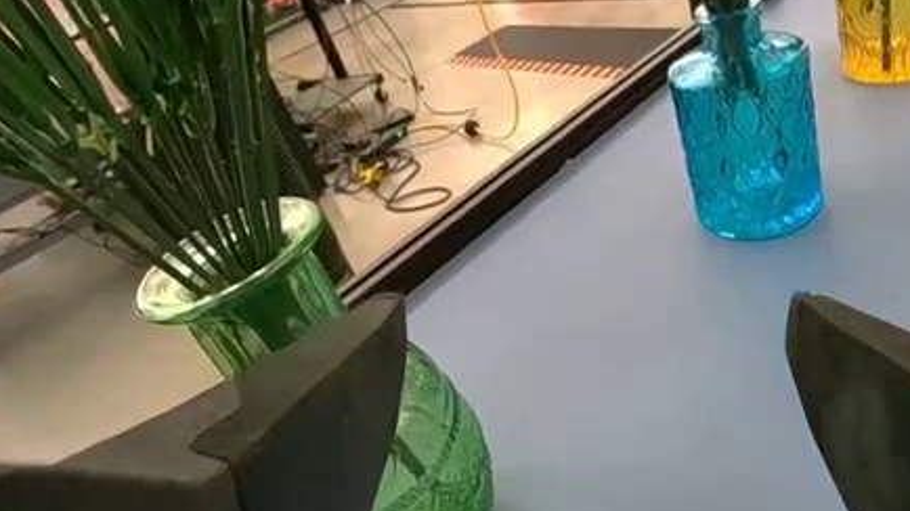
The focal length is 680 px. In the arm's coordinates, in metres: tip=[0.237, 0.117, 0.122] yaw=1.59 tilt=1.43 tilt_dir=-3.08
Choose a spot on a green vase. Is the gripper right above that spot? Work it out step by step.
Green vase: pixel (432, 501)
Where the gripper would land: below the image
Error right in the image ≈ -0.065 m
Error up in the image ≈ 0.043 m
Image right, in the arm's axes = (cos(yaw), sin(yaw)) = (cos(1.59), sin(1.59)) = (-0.019, 1.000)
Image up, in the arm's axes = (-sin(yaw), cos(yaw)) = (-1.000, -0.019)
Move = error right × image right + error up × image up = -0.065 × (-0.019, 1.000) + 0.043 × (-1.000, -0.019) = (-0.042, -0.066) m
New position = tip + move = (0.237, 0.117) + (-0.042, -0.066) = (0.195, 0.051) m
Distance to move = √((-0.042)² + (-0.066)²) = 0.078 m
Lined up (within 0.02 m)? 0.078 ≥ 0.02, so no
